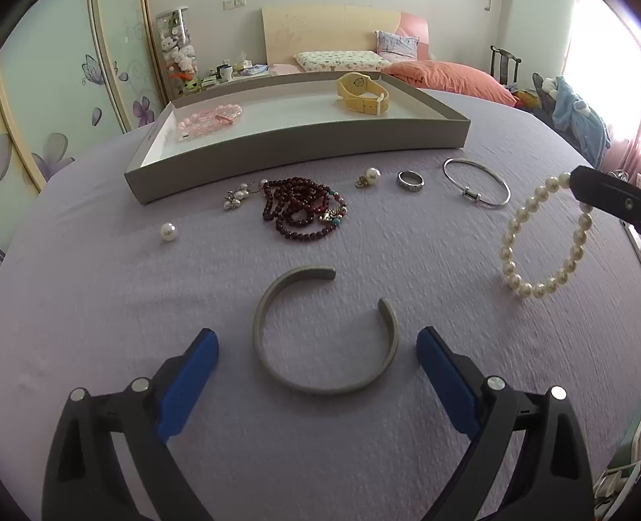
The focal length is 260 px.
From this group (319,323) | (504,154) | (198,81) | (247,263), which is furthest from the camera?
(198,81)

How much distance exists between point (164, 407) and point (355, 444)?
7.7 cm

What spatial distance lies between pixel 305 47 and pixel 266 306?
2.22m

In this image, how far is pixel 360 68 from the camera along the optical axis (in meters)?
1.41

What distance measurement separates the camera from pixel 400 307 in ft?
0.41

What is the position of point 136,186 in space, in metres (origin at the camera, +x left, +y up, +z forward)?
(0.149, 0.061, 0.163)

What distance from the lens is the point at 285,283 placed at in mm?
131

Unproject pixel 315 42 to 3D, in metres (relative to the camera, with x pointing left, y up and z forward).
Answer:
(0.039, 1.744, 1.493)

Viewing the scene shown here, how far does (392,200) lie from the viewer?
0.573ft

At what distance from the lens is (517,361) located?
0.337 feet

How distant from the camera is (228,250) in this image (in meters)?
0.15

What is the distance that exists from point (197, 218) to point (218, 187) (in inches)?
1.36

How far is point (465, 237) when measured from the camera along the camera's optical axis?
6.09 inches

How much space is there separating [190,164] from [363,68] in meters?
1.83

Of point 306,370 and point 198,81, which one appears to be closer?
point 306,370

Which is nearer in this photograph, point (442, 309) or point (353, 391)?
point (353, 391)

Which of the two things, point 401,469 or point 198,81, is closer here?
point 401,469

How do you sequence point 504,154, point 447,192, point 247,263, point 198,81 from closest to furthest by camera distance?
point 247,263
point 447,192
point 504,154
point 198,81

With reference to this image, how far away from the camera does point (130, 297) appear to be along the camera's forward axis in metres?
0.13

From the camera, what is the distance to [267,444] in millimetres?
87

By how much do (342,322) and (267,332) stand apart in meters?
0.04

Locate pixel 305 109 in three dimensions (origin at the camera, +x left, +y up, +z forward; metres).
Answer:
(0.018, 0.185, 0.274)

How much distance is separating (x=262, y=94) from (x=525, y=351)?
40.6 centimetres
